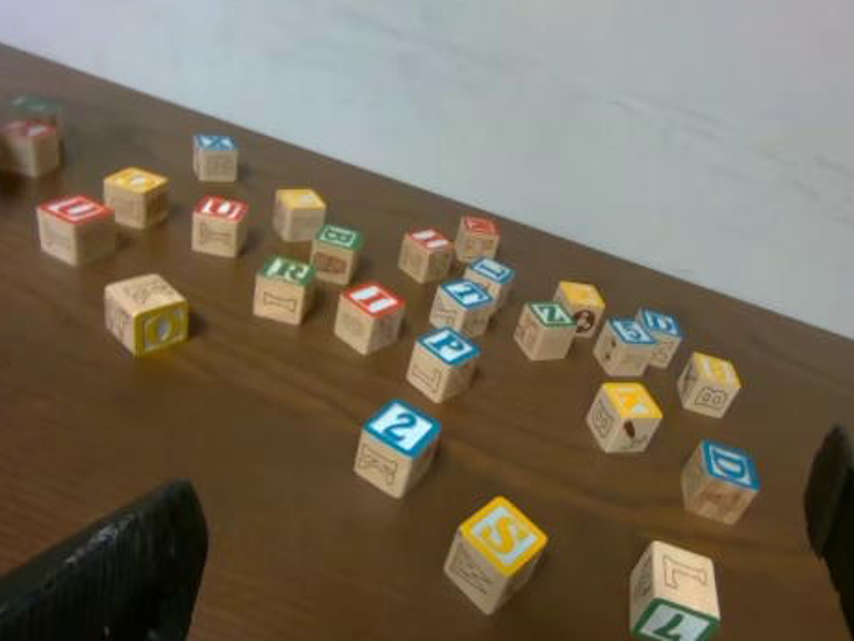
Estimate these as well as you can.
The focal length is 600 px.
**Question:** If the image's left-right axis were reversed, which side of the butterfly block at [721, 485] would the cube at [143, 303] be on: right or left?
**Answer:** right

**Question:** If the cube at [143, 303] slid steadily rightward across the picture while the butterfly block at [721, 485] stayed put, would their side-to-side gap shrink at first?
**Answer:** yes

